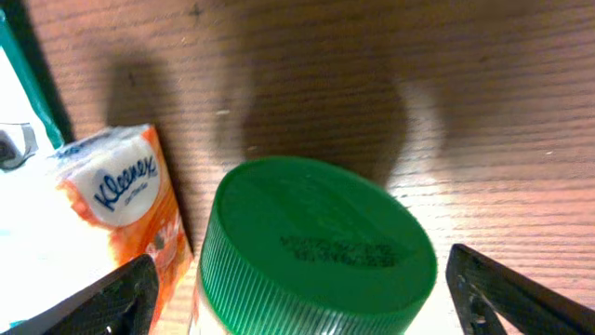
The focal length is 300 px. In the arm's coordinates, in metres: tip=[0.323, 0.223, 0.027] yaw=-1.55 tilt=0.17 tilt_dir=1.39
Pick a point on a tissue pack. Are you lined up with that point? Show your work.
Tissue pack: at (130, 201)
Where the gripper would land: (309, 213)
Error right in the picture ≈ -0.058 m
Error up in the picture ≈ 0.017 m
Picture right, in the arm's axes = (cos(yaw), sin(yaw)) = (cos(-1.55), sin(-1.55)) = (0.021, -1.000)
Picture up, in the arm's axes = (-sin(yaw), cos(yaw)) = (1.000, 0.021)
Move = error right × picture right + error up × picture up = -0.058 × (0.021, -1.000) + 0.017 × (1.000, 0.021) = (0.016, 0.058) m
New position = tip + move = (0.323, 0.223) + (0.016, 0.058) = (0.339, 0.281) m
Distance to move = √(0.016² + 0.058²) = 0.060 m
Lined up (within 0.02 m)? 0.060 ≥ 0.02, so no
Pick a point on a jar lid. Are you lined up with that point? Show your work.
Jar lid: at (316, 247)
Where the gripper would land: (309, 213)
Error right in the picture ≈ 0.007 m
Error up in the picture ≈ 0.020 m, after correcting for the viewing angle (in raw pixels, the point is below the landing spot)
Picture right, in the arm's axes = (cos(yaw), sin(yaw)) = (cos(-1.55), sin(-1.55)) = (0.021, -1.000)
Picture up, in the arm's axes = (-sin(yaw), cos(yaw)) = (1.000, 0.021)
Move = error right × picture right + error up × picture up = 0.007 × (0.021, -1.000) + 0.020 × (1.000, 0.021) = (0.020, -0.007) m
New position = tip + move = (0.323, 0.223) + (0.020, -0.007) = (0.343, 0.216) m
Distance to move = √(0.020² + (-0.007)²) = 0.021 m
Lined up (within 0.02 m)? 0.021 ≥ 0.02, so no
